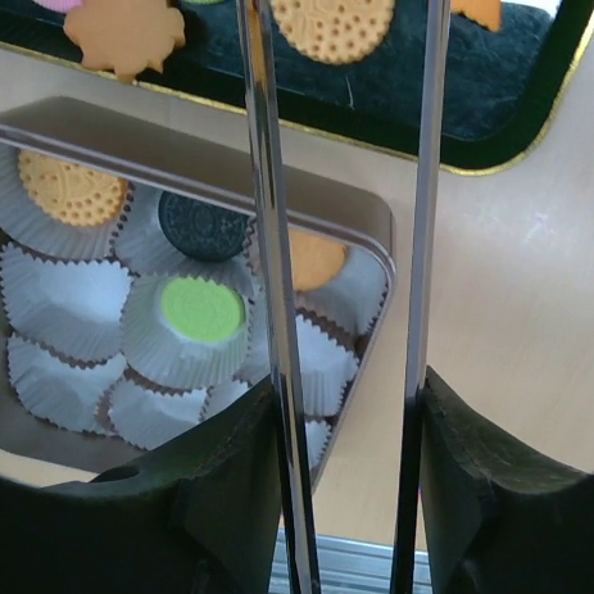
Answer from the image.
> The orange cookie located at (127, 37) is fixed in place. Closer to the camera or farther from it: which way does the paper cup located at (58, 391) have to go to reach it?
Closer
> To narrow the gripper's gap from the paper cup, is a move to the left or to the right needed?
Left
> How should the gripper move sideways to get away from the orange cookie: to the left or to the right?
Right
